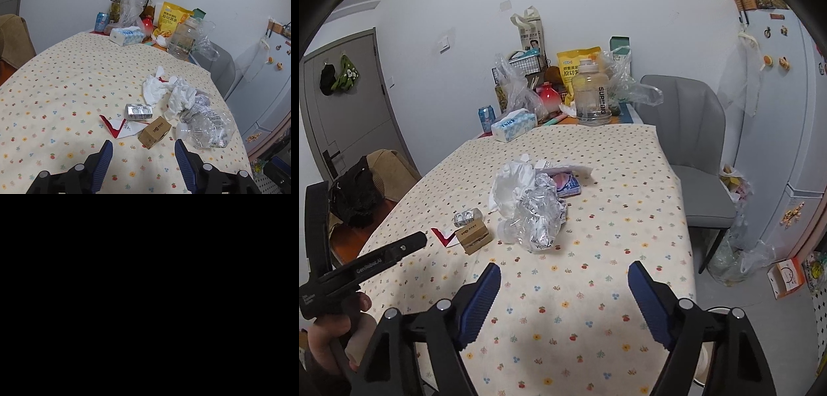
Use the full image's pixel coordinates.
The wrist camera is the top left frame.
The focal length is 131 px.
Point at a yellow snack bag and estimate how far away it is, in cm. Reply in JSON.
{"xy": [169, 22], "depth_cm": 68.6}
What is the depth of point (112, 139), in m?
0.198
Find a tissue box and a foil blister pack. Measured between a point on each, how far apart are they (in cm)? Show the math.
Tissue box: at (126, 35), depth ≈ 46.7 cm
Foil blister pack: at (139, 111), depth ≈ 21.8 cm
Offset across the image ≈ 30.8 cm
Depth offset = 46.7 − 21.8 = 24.9 cm
Total distance = √(offset across the image² + depth offset²) = √(30.8² + 24.9²) = 39.6 cm
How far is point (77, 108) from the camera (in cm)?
21.6
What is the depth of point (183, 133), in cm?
22.9
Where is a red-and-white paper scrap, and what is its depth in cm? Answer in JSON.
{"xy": [119, 127], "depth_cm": 21.3}
